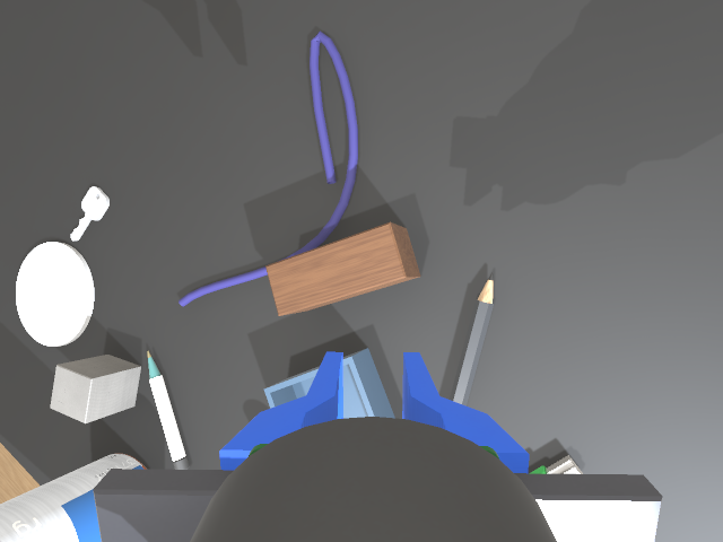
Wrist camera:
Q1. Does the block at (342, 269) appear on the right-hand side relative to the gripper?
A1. no

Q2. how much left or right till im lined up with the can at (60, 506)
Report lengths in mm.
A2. Just about 199 millimeters to the left.

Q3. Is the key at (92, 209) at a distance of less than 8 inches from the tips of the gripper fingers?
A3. no

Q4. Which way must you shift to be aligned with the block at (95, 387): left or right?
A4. The answer is left.

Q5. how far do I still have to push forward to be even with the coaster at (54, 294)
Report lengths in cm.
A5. That'd be 24.0 centimeters.

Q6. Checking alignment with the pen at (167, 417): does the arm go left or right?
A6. For the pen at (167, 417), it's left.

